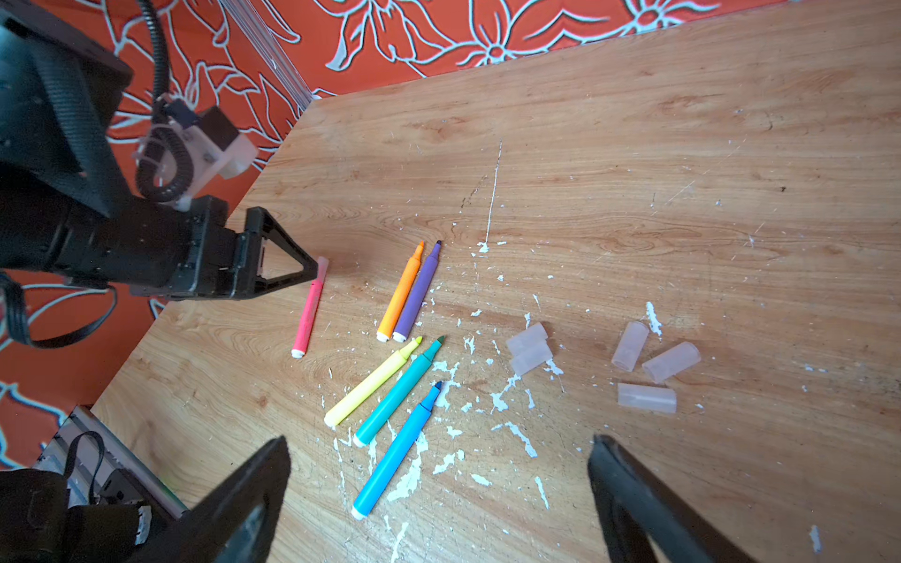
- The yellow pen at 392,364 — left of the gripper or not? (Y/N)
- Y
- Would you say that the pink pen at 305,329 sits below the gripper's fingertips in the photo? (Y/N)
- N.
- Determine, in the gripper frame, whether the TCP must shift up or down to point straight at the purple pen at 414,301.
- The gripper should go down.
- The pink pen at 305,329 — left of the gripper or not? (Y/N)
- Y
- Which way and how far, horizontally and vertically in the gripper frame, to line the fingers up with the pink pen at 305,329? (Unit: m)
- Move the gripper 0.175 m left and 0.148 m down.
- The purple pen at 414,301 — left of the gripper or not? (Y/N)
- Y
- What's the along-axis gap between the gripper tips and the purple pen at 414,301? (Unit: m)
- About 0.242 m, forward only.
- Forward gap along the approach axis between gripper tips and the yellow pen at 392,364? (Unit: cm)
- I'd say 18.9 cm.
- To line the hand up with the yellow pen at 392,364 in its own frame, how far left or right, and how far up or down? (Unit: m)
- You'd move 0.052 m left and 0.134 m down.
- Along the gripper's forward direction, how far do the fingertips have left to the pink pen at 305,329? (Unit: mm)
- 264 mm along the approach axis.
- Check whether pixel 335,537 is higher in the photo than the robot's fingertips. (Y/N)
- N.
